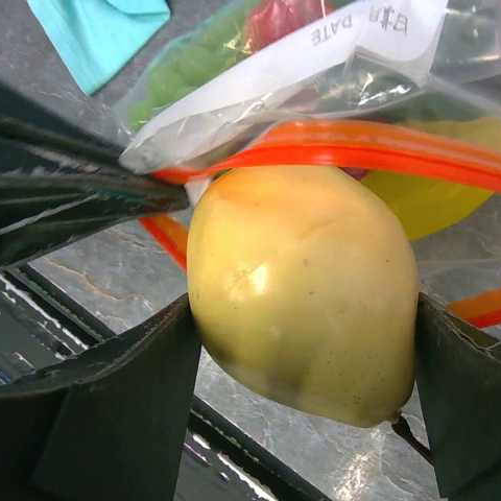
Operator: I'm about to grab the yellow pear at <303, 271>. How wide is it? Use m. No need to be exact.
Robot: It measures about 0.06 meters.
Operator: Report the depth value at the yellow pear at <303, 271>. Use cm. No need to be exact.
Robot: 10 centimeters or so.
